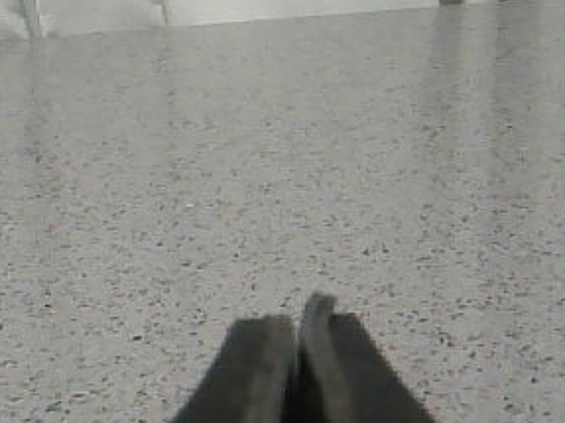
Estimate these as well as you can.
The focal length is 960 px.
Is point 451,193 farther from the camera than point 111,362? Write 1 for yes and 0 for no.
1
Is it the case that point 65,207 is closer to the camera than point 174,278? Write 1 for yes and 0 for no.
0
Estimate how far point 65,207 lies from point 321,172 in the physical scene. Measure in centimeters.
It comes to 10.9 centimetres.
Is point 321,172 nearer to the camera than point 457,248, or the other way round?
Pretty sure it's point 457,248.
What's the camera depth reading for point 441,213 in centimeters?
It's about 37.1 centimetres away.
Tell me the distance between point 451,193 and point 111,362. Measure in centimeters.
The distance is about 16.0 centimetres.
